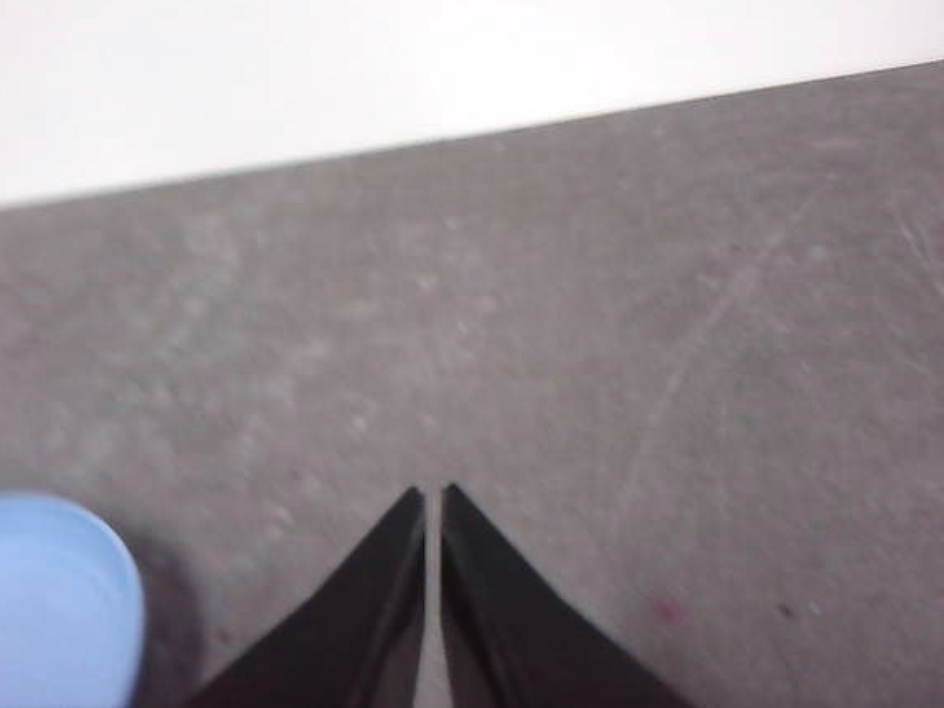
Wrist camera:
Relative to the gripper, how far over to the left or right is the blue plate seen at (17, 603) (metres)? Return JSON. Count right as positive.
=> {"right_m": -0.166}
From this vantage point, how far off is the blue plate (metres)? Return JSON.
=> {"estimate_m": 0.300}
